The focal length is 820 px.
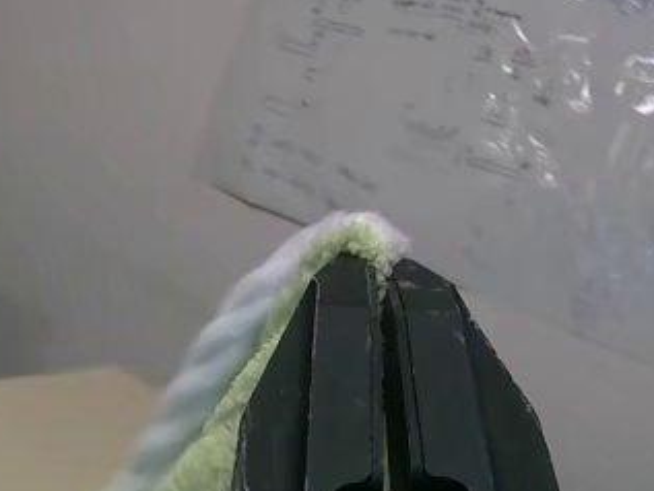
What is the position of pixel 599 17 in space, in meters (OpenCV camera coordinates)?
(0.355, -0.297, 1.064)

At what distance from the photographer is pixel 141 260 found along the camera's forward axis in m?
1.353

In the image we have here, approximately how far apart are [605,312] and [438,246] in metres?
0.233

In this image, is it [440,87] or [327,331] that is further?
[440,87]

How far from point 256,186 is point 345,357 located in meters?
1.174

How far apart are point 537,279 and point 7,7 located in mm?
1086

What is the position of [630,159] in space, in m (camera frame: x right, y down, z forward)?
(0.383, -0.108, 1.044)

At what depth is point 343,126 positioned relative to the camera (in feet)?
3.953

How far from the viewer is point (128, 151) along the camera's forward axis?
4.484 ft

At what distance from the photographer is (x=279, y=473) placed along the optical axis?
0.276 feet

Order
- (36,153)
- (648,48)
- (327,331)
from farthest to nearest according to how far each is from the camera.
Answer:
(36,153)
(648,48)
(327,331)

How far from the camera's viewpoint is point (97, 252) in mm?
1389

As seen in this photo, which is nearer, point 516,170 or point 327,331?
point 327,331

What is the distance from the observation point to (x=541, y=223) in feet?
3.561

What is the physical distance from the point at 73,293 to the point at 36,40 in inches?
18.64

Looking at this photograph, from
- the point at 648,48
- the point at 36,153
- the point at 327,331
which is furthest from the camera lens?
the point at 36,153

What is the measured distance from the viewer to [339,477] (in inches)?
3.21

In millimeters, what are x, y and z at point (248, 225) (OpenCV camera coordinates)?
(-123, -30, 1267)

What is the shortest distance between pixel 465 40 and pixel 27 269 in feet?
2.855

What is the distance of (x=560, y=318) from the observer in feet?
3.524

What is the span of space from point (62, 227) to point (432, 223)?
67.4 cm

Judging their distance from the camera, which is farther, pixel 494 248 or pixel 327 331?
pixel 494 248

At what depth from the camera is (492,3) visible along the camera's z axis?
112.1 centimetres
